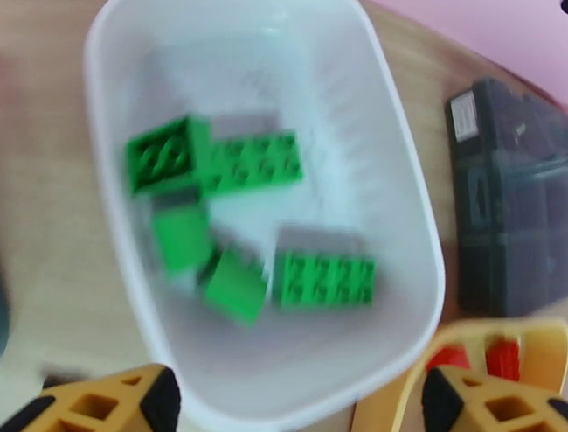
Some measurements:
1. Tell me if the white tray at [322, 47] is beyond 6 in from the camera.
yes
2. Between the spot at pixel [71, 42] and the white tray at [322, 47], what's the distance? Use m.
0.175 m
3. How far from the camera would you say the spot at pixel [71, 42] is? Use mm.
193 mm
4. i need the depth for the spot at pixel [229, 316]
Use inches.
8.5 in
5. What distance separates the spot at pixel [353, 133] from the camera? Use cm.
23.5 cm
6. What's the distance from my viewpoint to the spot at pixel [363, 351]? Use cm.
20.5 cm
